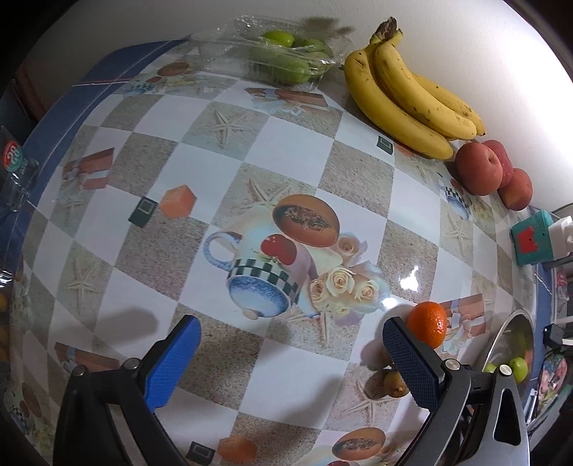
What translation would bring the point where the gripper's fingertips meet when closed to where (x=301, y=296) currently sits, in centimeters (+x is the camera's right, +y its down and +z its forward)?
(0.8, -0.3, 2.5)

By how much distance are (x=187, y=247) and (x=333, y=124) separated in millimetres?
184

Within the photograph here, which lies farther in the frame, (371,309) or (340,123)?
(340,123)

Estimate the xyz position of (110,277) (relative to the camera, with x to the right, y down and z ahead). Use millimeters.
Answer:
(-145, 20, 133)

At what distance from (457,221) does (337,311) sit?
0.181m

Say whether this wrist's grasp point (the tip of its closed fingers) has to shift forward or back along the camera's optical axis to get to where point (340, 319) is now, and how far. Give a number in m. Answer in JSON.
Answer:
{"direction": "forward", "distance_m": 0.026}

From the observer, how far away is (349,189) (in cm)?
18.1

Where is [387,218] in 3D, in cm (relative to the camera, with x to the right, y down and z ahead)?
(8.6, -3.0, 18.1)

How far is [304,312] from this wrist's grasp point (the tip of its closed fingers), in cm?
2.7

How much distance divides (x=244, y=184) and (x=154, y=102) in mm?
168

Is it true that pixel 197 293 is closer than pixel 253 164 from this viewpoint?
Yes

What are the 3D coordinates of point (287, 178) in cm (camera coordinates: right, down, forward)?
(-0.3, -6.1, 17.4)

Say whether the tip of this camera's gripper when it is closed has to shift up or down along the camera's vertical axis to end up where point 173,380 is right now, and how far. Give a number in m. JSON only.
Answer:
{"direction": "down", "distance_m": 0.019}

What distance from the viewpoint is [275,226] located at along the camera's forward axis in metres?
0.164

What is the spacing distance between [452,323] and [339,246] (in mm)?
148

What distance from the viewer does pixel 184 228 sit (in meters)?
0.153

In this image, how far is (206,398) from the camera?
126 mm

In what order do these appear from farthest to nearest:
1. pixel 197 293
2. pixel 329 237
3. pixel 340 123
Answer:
pixel 340 123 > pixel 329 237 > pixel 197 293

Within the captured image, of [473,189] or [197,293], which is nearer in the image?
[197,293]

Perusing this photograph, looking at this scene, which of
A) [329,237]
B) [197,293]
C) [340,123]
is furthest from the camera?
[340,123]

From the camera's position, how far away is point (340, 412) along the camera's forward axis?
13.7 centimetres

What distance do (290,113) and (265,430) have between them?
28.6 centimetres

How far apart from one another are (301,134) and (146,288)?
0.188 meters

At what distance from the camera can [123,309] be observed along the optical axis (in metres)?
0.130

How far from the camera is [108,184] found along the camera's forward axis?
14.8 cm

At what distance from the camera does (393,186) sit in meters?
0.190

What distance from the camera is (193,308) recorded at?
5.57 inches
